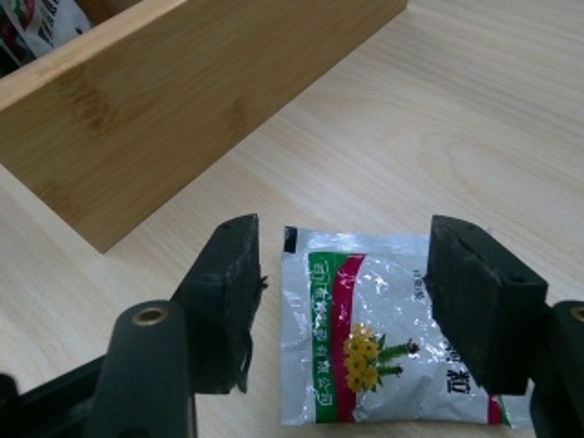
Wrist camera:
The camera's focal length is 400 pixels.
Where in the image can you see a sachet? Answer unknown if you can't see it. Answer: x=380, y=336
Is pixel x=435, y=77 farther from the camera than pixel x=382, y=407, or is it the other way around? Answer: Pixel x=435, y=77.
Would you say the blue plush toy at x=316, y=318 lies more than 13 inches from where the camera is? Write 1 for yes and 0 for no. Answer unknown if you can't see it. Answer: unknown
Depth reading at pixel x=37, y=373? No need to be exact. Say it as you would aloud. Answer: Six inches.
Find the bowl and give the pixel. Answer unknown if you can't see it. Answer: unknown
